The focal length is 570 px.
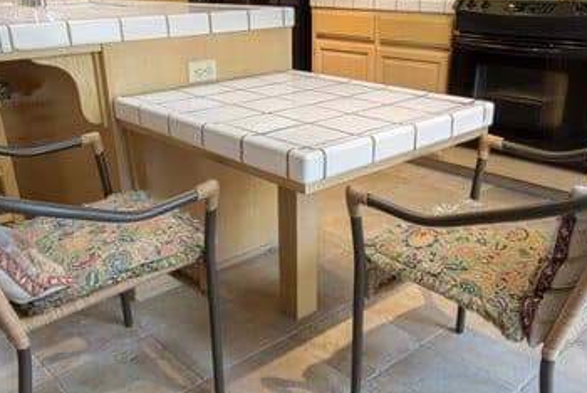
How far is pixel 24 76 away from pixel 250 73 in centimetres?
91

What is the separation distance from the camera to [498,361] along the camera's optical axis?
163 centimetres

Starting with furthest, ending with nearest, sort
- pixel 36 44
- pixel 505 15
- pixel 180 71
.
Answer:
pixel 505 15, pixel 180 71, pixel 36 44

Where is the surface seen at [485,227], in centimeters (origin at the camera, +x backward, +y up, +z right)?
(-146, -8, 49)

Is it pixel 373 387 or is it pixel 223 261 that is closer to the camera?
pixel 373 387

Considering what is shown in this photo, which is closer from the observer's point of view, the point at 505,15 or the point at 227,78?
the point at 227,78

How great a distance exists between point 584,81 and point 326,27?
1572 millimetres

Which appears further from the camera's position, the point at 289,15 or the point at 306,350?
the point at 289,15

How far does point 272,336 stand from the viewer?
5.71ft

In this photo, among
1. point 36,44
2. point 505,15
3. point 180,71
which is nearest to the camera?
point 36,44

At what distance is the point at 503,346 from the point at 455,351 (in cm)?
15

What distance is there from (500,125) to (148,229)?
216cm

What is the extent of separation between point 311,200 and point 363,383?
56 centimetres

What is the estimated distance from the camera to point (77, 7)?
2.31 m

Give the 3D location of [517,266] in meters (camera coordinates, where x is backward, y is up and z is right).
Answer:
(-1.27, -0.16, 0.50)

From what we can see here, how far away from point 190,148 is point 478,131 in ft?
2.57

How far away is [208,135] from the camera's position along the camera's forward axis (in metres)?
1.39

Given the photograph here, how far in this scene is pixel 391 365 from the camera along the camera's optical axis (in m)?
1.61

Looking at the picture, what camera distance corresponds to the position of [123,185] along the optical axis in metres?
1.83

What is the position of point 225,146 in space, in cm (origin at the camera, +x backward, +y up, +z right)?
(-135, 11, -16)

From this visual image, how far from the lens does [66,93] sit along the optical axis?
6.50 feet

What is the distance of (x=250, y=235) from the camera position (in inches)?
85.6

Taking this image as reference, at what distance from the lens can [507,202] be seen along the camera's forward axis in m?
2.84
